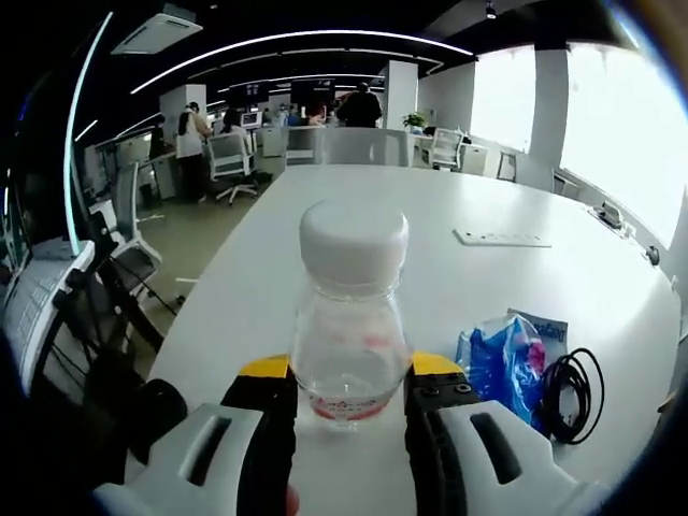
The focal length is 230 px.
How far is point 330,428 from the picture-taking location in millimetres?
147

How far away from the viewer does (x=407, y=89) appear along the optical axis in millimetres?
4483

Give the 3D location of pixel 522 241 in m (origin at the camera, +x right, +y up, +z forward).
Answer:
(0.390, 0.034, 0.406)

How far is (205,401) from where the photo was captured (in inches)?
5.83

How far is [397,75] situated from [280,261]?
20.243 ft

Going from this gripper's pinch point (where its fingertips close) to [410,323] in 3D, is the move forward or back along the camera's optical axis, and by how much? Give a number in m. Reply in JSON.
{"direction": "forward", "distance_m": 0.119}

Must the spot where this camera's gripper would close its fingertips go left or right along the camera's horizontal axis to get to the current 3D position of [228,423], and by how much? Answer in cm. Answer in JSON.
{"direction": "left", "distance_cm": 3.6}

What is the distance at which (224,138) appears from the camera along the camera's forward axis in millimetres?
2052

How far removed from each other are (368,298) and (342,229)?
23 mm

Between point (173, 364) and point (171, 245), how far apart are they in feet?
7.301

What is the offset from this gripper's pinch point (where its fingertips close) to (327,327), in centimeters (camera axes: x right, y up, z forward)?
(-0.6, 2.6, -4.8)

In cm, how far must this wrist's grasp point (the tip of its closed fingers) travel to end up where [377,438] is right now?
10.1

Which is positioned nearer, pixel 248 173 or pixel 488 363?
pixel 488 363

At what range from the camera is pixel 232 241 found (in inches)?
14.83

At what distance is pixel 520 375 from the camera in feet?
0.493

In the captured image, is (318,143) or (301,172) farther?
(318,143)

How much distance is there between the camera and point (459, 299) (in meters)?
0.273

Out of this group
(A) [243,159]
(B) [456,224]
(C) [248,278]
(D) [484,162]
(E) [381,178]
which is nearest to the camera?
(C) [248,278]

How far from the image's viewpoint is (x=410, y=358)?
9.0 centimetres

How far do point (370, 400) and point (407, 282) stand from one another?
229 mm

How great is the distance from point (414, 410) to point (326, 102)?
337.6cm

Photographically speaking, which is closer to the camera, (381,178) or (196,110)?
(381,178)

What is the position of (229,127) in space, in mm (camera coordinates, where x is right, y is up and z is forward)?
(-1452, 1546, 2118)

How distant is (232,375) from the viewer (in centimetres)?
17.8

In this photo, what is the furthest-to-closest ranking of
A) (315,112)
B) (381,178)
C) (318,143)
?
(315,112), (318,143), (381,178)

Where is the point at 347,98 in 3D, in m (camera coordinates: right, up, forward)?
(-0.034, 1.811, 2.151)

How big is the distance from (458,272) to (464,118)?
4943 mm
